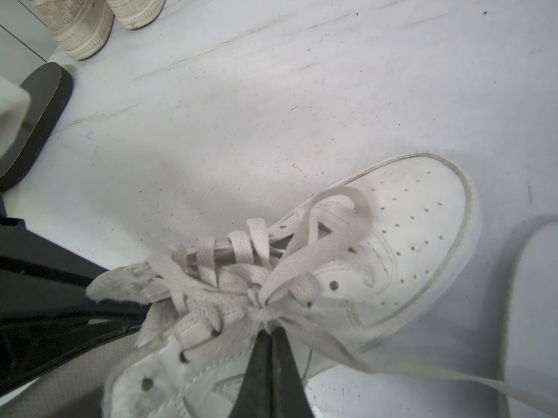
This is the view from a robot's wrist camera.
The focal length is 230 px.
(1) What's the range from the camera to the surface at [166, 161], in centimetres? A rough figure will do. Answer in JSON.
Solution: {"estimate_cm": 26}
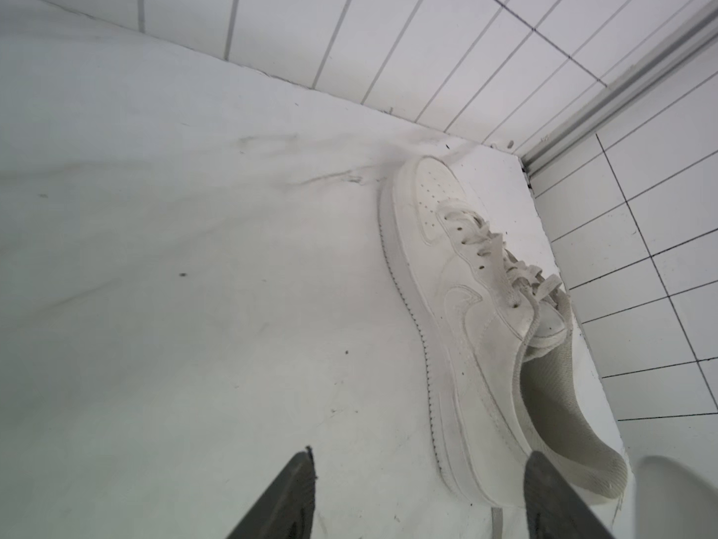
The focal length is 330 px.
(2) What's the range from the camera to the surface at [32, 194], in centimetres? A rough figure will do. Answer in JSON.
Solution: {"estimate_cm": 19}
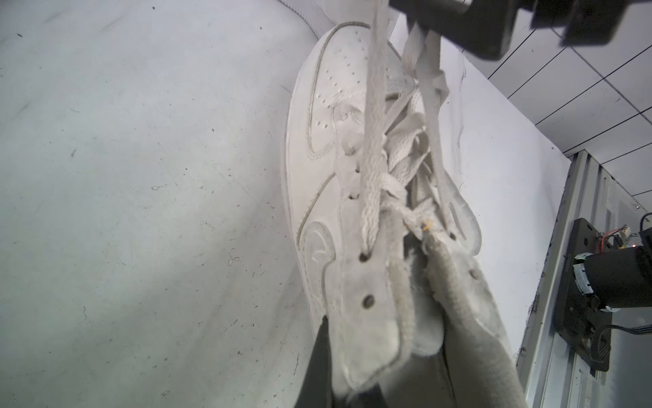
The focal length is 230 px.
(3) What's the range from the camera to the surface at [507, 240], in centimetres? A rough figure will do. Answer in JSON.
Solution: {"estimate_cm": 30}
